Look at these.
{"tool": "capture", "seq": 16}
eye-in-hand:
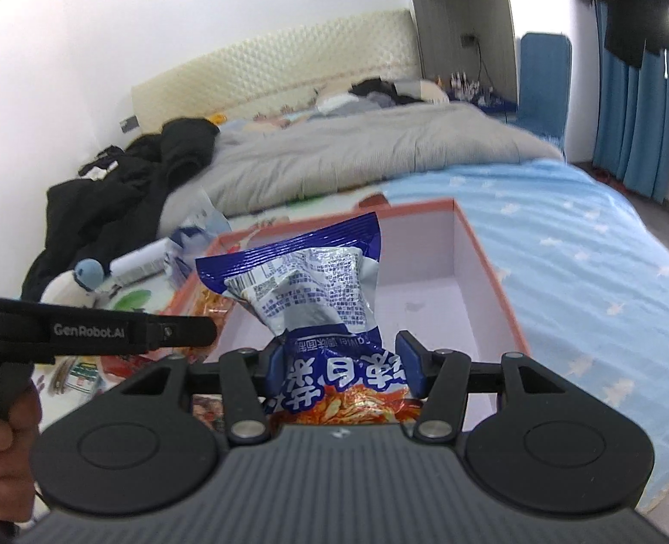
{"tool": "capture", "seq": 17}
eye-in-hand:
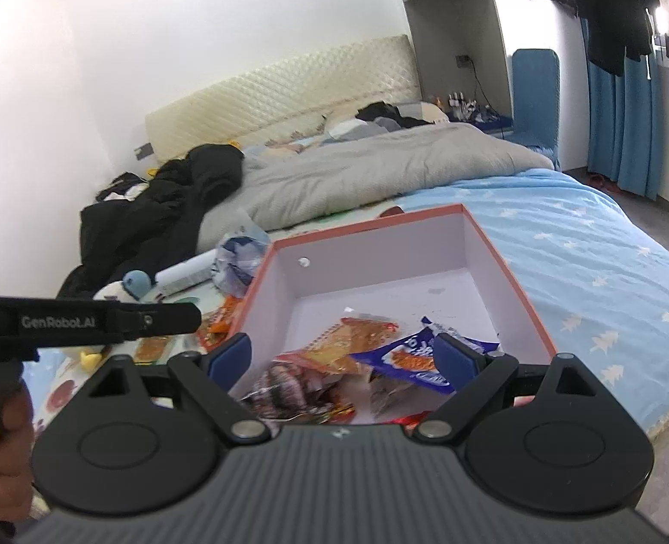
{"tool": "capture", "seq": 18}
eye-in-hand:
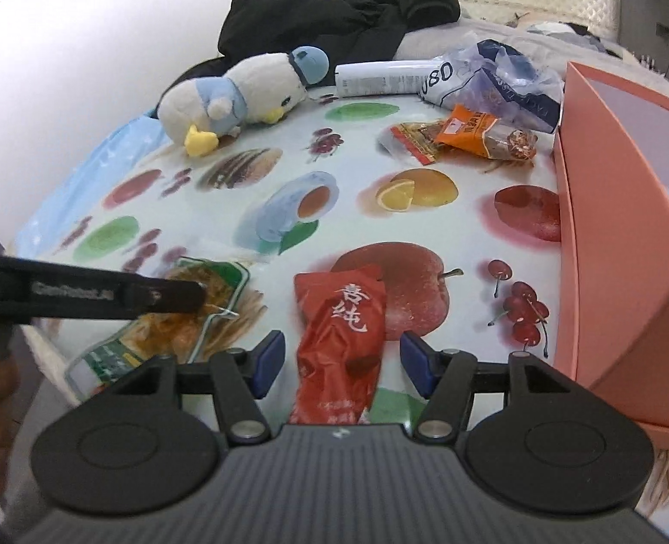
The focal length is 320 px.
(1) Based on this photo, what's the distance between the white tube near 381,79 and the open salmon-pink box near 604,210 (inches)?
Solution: Roughly 16.6 in in a straight line.
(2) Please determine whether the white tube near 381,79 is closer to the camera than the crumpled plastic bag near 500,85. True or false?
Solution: False
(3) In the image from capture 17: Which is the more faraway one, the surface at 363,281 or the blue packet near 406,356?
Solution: The surface at 363,281 is deeper.
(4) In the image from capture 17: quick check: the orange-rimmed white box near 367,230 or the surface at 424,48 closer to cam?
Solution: It looks like the orange-rimmed white box near 367,230 is nearer.
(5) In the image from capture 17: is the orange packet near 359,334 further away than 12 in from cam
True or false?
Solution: True
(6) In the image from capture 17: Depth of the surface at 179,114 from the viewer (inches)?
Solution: Somewhere near 66.8 in.
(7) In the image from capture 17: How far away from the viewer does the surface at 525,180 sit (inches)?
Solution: Approximately 25.9 in.
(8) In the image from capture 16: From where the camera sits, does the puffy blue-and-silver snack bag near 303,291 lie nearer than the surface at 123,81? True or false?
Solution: True
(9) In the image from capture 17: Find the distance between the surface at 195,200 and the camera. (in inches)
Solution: Around 32.8 in.
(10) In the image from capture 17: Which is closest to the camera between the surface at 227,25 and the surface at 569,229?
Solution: The closer one is the surface at 569,229.
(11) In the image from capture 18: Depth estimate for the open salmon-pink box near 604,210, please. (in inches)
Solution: I'd estimate 4.5 in.
